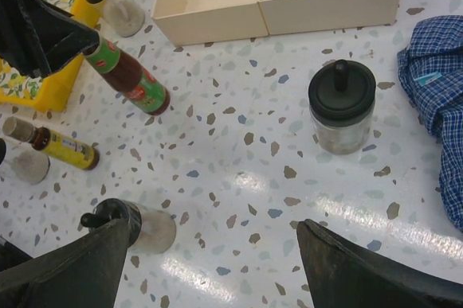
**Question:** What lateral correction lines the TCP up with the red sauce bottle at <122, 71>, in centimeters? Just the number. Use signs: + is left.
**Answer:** 12.2

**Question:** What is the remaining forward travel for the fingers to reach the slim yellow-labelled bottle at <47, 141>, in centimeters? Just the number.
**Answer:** 25.7

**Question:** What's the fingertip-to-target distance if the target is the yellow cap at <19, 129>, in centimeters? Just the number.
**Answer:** 38.5

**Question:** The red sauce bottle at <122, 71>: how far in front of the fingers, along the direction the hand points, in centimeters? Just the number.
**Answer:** 30.2

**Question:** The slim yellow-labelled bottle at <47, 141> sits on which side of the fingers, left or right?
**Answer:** left

